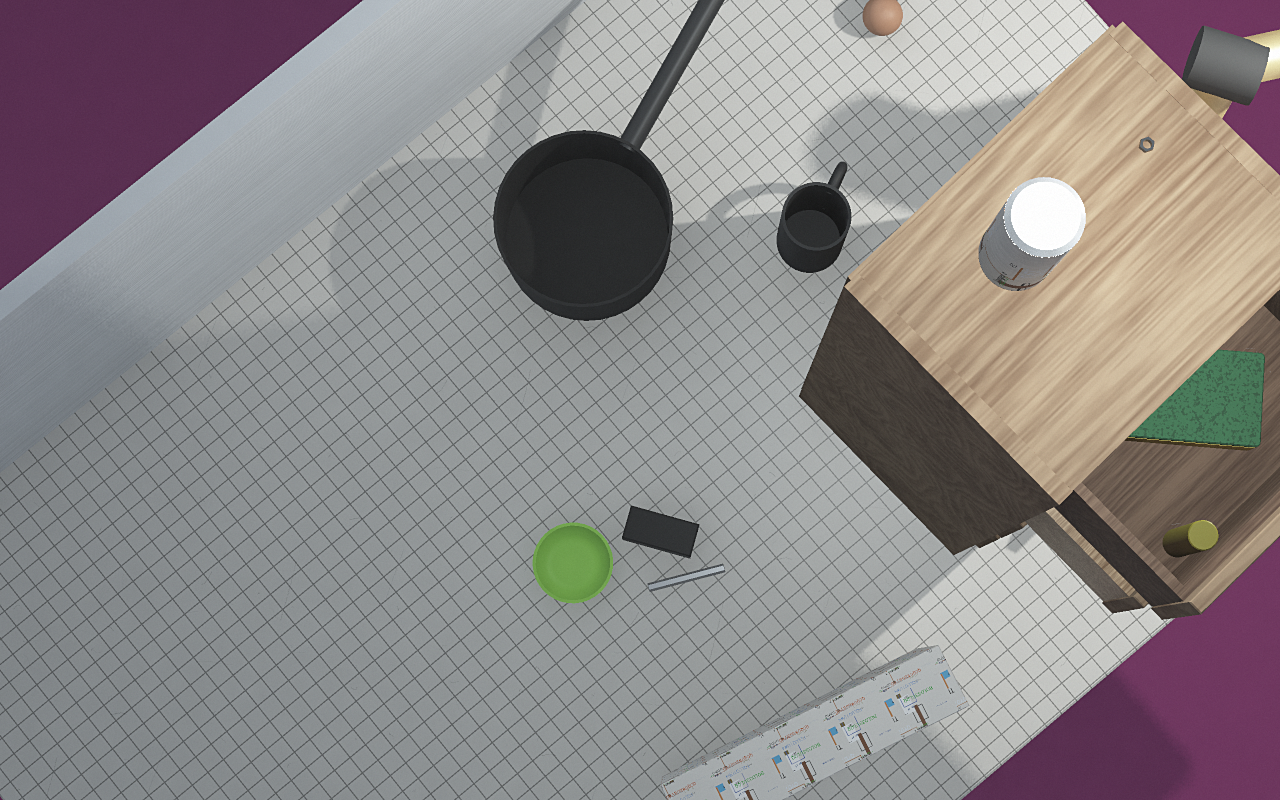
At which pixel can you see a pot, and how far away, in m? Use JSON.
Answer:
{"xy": [595, 205], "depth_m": 2.207}

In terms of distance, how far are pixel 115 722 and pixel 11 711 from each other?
10.1cm

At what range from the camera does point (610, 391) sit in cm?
218.7

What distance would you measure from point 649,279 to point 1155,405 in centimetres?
65.6

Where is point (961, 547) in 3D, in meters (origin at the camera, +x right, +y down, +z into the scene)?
(0.298, 0.137, 2.082)

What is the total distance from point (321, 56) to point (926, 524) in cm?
73.4

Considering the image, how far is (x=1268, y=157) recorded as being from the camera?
317.1 centimetres

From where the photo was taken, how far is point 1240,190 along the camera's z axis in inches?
62.64

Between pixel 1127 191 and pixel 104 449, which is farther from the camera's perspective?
pixel 104 449

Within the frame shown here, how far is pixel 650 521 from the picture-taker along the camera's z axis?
213.7cm

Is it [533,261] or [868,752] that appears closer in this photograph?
[868,752]

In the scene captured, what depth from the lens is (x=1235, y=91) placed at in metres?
1.915

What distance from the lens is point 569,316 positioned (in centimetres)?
217.7

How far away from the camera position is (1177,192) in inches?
62.66

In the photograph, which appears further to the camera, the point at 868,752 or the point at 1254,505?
the point at 868,752

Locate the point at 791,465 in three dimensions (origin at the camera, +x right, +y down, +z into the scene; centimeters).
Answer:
(14.7, 6.4, 217.5)

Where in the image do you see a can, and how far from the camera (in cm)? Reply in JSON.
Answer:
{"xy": [1031, 233], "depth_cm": 145.4}

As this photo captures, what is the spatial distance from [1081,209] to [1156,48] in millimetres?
1834

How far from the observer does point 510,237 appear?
2.204 metres
